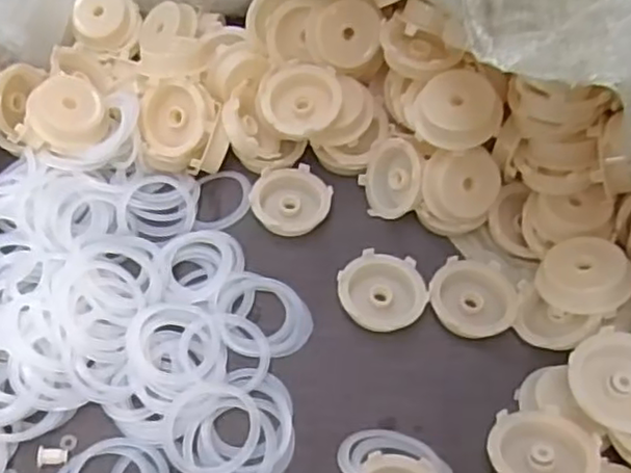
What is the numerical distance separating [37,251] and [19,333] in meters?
0.067

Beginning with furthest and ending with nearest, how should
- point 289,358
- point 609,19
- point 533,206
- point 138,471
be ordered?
point 533,206 → point 289,358 → point 138,471 → point 609,19

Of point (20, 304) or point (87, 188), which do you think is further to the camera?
point (87, 188)

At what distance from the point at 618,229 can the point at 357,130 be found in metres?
0.181

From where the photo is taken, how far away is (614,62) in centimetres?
26.3

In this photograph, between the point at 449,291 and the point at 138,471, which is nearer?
the point at 138,471

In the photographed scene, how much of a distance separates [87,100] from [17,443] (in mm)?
225

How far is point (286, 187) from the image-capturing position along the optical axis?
18.87 inches

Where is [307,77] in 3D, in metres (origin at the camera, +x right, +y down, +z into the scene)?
(-0.006, -0.109, 0.470)

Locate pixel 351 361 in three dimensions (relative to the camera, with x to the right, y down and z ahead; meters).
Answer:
(0.022, 0.076, 0.413)

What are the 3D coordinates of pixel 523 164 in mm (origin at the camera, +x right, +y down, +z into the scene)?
(134, -46, 451)

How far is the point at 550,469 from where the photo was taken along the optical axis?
362mm

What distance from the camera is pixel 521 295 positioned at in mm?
434

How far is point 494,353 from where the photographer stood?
0.423 m

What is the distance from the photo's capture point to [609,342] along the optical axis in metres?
0.370

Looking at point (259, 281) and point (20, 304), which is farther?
point (259, 281)

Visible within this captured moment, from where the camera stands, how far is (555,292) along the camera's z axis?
41.7 cm

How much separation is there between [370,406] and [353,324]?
0.053 m

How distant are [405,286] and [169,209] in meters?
0.173

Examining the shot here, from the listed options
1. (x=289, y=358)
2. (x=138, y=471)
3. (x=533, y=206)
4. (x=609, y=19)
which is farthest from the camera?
(x=533, y=206)

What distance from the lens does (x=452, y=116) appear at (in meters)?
0.425

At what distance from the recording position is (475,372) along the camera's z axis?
16.38 inches

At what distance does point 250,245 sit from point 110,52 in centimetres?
21.1
